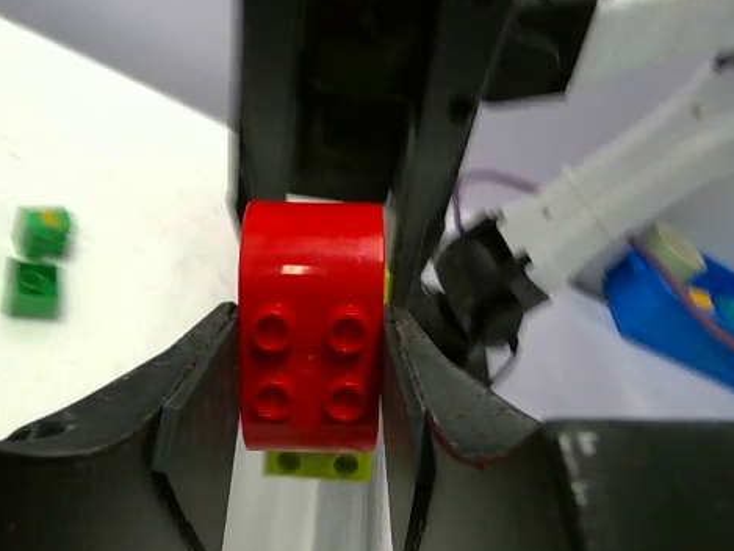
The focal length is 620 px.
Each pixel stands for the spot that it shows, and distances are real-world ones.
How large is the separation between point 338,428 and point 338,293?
3.1 cm

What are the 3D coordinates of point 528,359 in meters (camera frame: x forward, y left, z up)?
(0.677, -0.173, -0.090)

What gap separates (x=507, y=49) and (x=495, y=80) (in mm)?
16

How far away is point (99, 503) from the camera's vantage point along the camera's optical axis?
0.184ft

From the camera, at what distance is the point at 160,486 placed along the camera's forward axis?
7.5 centimetres

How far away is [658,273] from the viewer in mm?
780

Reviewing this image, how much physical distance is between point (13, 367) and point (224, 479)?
1.054ft

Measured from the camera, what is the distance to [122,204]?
1.677 feet

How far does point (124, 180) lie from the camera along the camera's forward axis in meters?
0.531

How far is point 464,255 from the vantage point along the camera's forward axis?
492mm

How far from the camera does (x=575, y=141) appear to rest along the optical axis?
756 mm

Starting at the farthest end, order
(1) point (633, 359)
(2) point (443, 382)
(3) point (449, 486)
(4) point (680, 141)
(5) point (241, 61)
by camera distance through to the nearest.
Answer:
(1) point (633, 359), (4) point (680, 141), (5) point (241, 61), (2) point (443, 382), (3) point (449, 486)

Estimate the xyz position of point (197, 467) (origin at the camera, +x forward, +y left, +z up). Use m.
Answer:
(0.094, 0.026, -0.029)

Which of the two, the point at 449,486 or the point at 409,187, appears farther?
the point at 409,187

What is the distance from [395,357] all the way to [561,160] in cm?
72.3

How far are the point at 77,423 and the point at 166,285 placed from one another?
0.422m

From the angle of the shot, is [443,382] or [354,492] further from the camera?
[354,492]

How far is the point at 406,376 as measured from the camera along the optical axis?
9.8 centimetres

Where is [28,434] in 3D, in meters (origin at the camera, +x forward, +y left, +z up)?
(0.070, 0.039, -0.019)

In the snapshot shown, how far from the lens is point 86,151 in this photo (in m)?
0.530

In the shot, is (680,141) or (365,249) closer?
(365,249)

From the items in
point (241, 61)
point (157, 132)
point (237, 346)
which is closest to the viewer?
point (237, 346)
